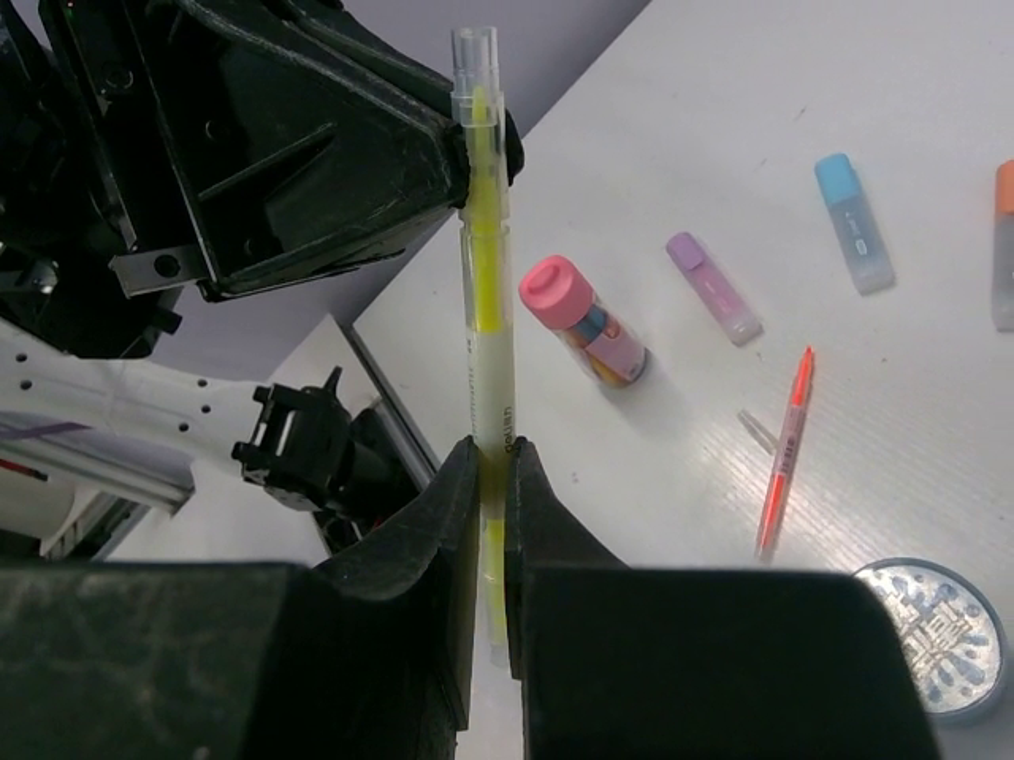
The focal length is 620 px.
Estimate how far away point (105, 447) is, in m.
0.720
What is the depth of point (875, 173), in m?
0.450
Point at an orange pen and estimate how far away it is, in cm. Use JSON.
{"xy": [789, 436], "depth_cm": 39.1}
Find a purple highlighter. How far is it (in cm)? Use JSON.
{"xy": [720, 296], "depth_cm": 46.2}
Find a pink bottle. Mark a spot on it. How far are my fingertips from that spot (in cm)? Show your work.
Where the fingertips would meet: at (496, 456), depth ~ 14.9 cm
Pink bottle: at (558, 293), depth ~ 40.1 cm
Forward = object depth - fingertip depth = 40.1 - 14.9 = 25.2 cm
Right of the fingertips ~ 3.0 cm
Down from the fingertips ~ -7.2 cm
Distance = sqrt(forward**2 + right**2 + down**2) = sqrt(25.2**2 + 3.0**2 + (-7.2)**2) = 26.4 cm
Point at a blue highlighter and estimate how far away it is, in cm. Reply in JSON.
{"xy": [861, 241], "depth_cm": 41.8}
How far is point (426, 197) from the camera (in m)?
0.117
